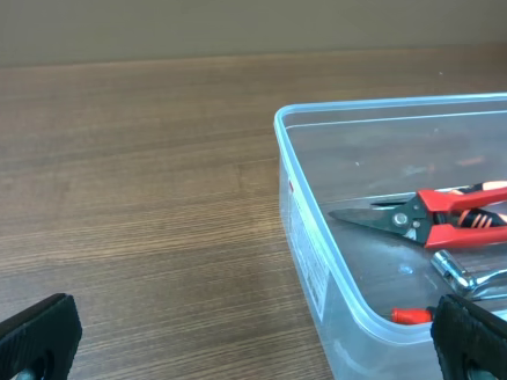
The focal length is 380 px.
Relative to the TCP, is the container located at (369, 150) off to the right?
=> Yes
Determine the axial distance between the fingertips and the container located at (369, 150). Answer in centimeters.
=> 23.1 cm
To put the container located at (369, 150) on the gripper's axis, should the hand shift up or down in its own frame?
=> Down
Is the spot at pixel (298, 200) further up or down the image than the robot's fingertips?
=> Up
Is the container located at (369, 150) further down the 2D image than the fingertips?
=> No
